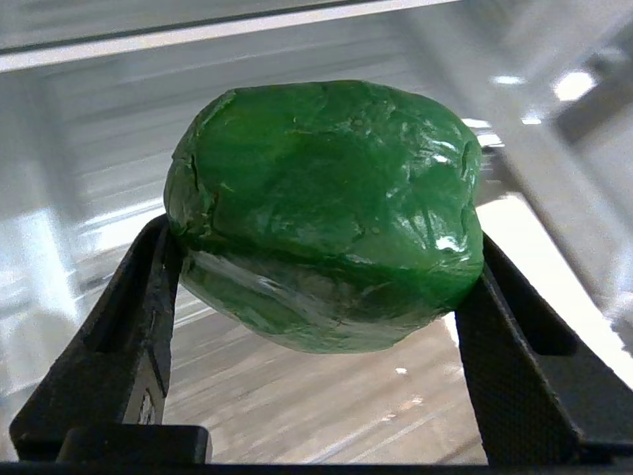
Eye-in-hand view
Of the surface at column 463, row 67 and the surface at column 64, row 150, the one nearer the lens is the surface at column 64, row 150.
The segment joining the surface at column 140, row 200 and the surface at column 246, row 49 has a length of 158 mm.
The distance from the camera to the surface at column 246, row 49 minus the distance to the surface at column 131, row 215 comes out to 56 mm.
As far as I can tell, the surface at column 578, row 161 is 358 mm from the camera.
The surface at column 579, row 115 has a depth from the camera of 344 mm.
